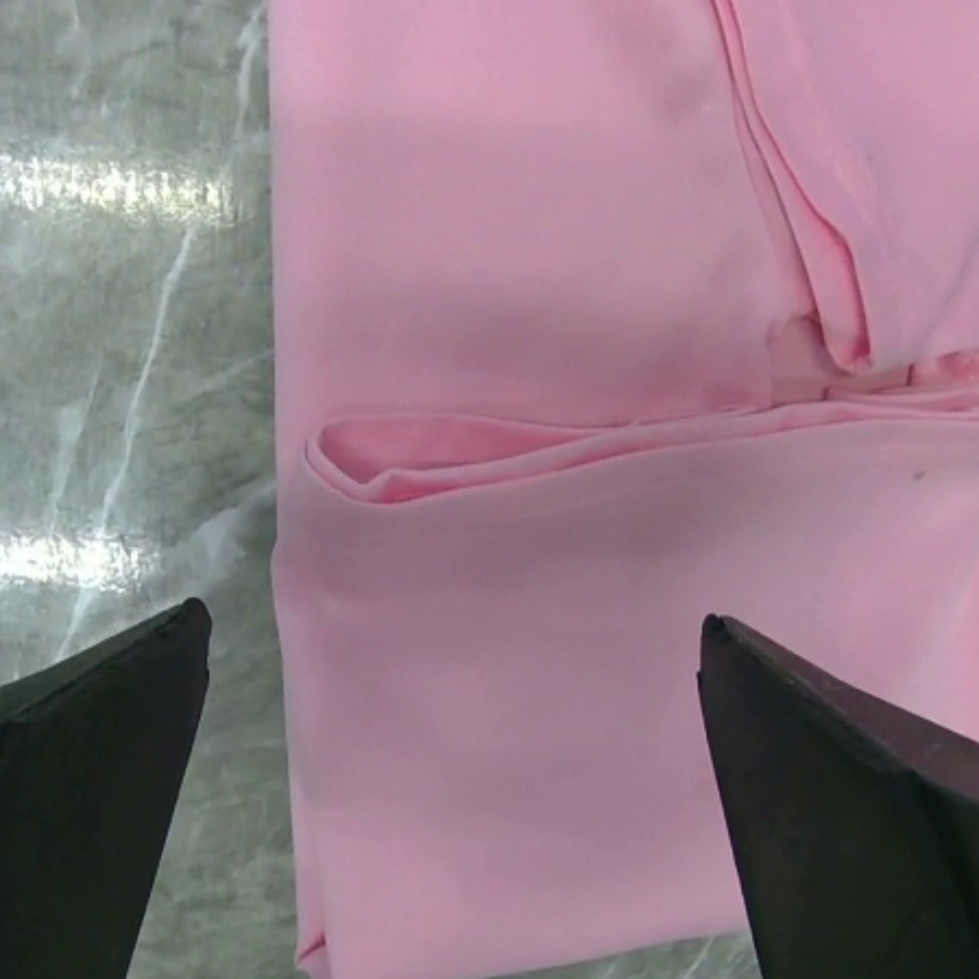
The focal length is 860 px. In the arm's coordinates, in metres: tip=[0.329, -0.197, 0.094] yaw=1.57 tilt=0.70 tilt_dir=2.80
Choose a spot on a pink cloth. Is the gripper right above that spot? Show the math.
Pink cloth: at (690, 306)
Spot straight below the gripper: (393, 543)
Offset right in the image ≈ 0.082 m
Offset up in the image ≈ 0.057 m
Image right, in the arm's axes = (cos(yaw), sin(yaw)) = (cos(1.57), sin(1.57)) = (0.001, 1.000)
Image up, in the arm's axes = (-sin(yaw), cos(yaw)) = (-1.000, 0.001)
Move = offset right × image right + offset up × image up = 0.082 × (0.001, 1.000) + 0.057 × (-1.000, 0.001) = (-0.057, 0.082) m
Goal = tip + move = (0.329, -0.197) + (-0.057, 0.082) = (0.272, -0.115) m
Length of the move = √((-0.057)² + 0.082²) = 0.100 m
Lined up (within 0.02 m)? 0.100 ≥ 0.02, so no
